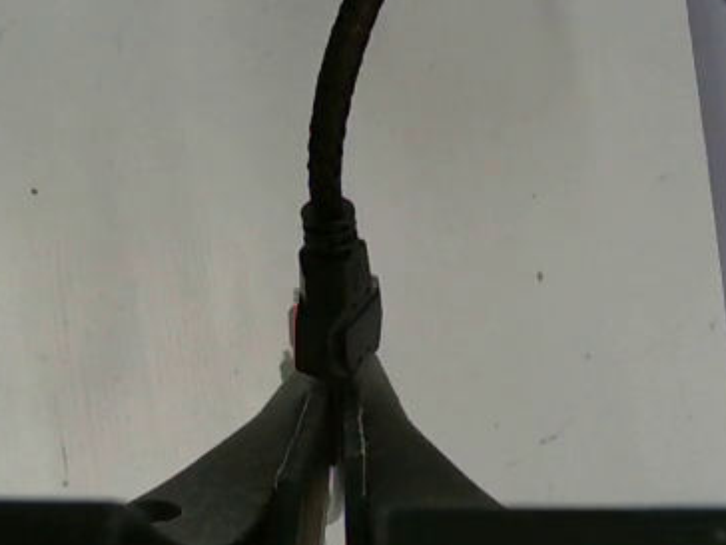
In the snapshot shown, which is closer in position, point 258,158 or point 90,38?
point 90,38

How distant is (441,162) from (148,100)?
7.39 inches

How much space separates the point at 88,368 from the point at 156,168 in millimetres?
104

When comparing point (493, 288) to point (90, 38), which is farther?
point (493, 288)

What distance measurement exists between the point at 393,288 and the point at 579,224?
0.561ft

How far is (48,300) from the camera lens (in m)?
0.363

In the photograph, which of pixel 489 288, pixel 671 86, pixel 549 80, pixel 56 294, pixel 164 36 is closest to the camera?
pixel 56 294

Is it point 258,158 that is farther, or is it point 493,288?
point 493,288

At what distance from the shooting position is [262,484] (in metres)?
0.083

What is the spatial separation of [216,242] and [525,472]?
26.0 centimetres

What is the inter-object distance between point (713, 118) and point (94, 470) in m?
0.557

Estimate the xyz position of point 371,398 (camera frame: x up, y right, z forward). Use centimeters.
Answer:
(-1.8, 0.1, 11.5)

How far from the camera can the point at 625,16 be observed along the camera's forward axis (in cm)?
60.4

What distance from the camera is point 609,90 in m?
0.588

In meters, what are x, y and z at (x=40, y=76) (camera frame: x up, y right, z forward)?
(0.092, -0.151, 0.368)

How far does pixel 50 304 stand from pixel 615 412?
0.399 metres

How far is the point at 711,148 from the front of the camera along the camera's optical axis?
657 mm

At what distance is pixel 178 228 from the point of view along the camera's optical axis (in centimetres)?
39.9

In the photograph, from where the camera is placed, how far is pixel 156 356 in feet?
1.274

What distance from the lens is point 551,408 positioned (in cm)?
53.5

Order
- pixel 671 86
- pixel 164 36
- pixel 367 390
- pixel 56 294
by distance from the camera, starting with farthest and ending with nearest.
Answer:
pixel 671 86 → pixel 164 36 → pixel 56 294 → pixel 367 390

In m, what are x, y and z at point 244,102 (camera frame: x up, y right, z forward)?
(0.091, -0.064, 0.424)

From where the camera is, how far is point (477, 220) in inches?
20.04
